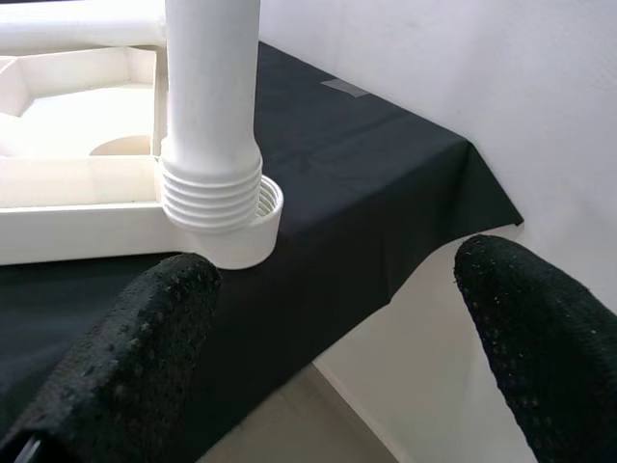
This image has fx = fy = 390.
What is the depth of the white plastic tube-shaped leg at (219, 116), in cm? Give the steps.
Physical size: about 4.5 cm
Opposite edges: (169, 116), (253, 116)
Size in the image = 253 - 169 = 84 px
Depth = focal length * physical size / size in the image = 390 * 4.5 / 84 = 20.9 cm
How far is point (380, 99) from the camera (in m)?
0.55
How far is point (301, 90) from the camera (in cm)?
55.0
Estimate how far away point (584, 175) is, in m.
0.38
